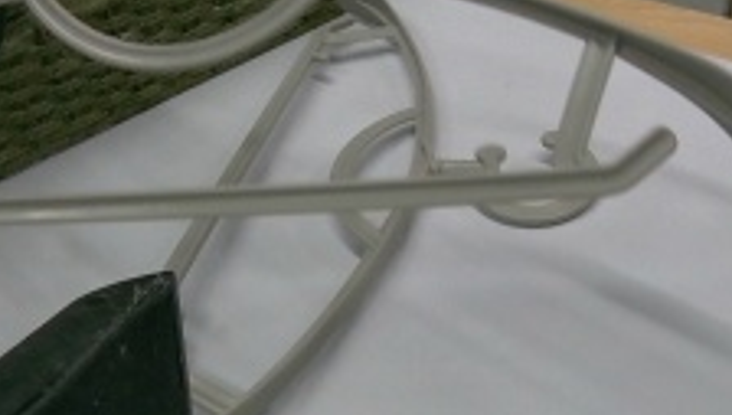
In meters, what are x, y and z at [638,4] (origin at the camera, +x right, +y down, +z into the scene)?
(0.204, -0.151, 0.520)

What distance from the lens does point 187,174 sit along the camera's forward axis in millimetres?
409

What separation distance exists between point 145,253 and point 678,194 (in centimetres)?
26.1

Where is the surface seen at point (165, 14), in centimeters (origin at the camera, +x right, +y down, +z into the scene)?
(-12.3, -11.9, 46.5)

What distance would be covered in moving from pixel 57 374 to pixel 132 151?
1.272ft

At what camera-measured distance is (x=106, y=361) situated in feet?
0.250

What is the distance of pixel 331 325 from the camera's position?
0.295 meters

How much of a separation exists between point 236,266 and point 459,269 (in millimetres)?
106

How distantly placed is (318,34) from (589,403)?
1.161 feet

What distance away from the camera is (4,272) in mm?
366

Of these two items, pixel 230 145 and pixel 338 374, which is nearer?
pixel 338 374

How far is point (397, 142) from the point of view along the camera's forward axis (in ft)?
1.321

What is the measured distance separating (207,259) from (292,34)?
0.235 m

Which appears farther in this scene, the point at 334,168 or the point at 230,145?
the point at 230,145

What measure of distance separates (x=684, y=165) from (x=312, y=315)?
199 millimetres

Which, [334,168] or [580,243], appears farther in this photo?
[334,168]

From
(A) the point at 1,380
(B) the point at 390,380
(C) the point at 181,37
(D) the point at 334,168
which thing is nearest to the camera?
(A) the point at 1,380

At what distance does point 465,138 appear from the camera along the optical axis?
39.5 cm

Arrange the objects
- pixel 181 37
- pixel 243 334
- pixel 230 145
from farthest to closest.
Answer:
pixel 181 37, pixel 230 145, pixel 243 334

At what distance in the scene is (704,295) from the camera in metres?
0.278

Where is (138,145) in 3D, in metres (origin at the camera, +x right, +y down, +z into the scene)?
(-0.134, -0.036, 0.443)

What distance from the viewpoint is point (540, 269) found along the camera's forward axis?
0.305 m

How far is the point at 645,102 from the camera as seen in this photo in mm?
394
